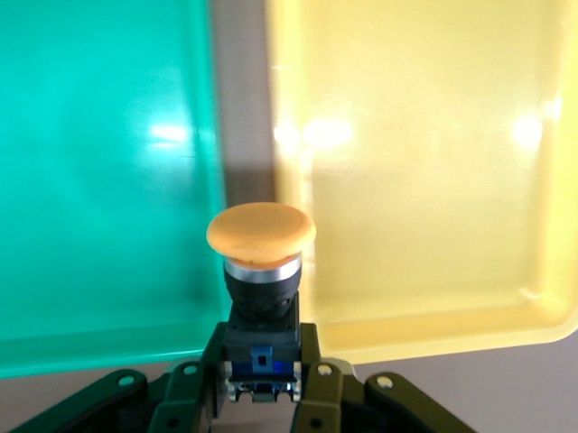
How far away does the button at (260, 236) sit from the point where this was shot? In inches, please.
Approx. 4.9 inches
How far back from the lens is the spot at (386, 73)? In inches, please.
Approx. 10.9 inches
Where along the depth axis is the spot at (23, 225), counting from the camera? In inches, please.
Approx. 10.6 inches
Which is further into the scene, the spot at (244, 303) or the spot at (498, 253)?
The spot at (498, 253)
